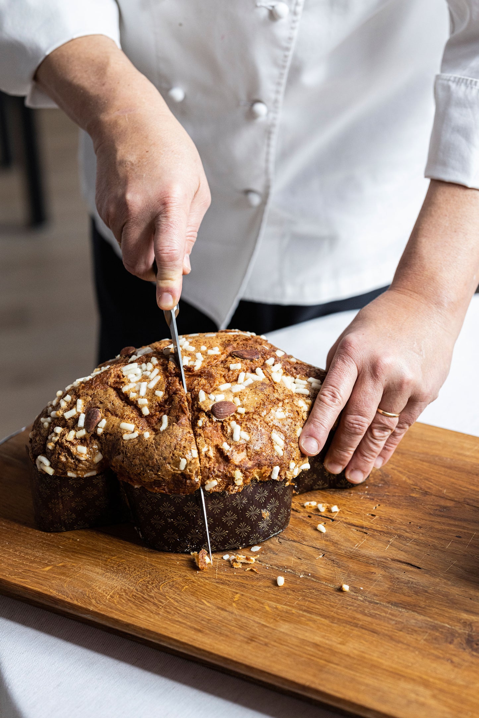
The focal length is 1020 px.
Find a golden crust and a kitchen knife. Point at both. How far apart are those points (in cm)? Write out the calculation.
Golden crust: at (185, 417), depth ~ 87.1 cm
Kitchen knife: at (178, 358), depth ~ 90.6 cm
Gap across the image ~ 5.1 cm
Depth gap = 90.6 - 87.1 = 3.5 cm
Straight-line distance = sqrt(gap across the image**2 + depth gap**2) = sqrt(5.1**2 + 3.5**2) = 6.2 cm
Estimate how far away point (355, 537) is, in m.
0.887
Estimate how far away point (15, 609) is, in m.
0.835
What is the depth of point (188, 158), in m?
0.887
